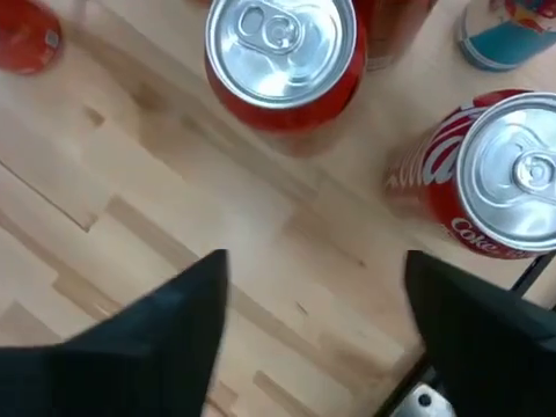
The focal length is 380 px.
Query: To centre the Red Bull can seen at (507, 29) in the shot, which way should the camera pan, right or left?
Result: right
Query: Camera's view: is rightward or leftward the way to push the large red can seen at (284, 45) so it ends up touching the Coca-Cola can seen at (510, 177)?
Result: rightward
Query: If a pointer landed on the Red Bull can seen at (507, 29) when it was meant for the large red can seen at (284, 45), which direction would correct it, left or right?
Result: left
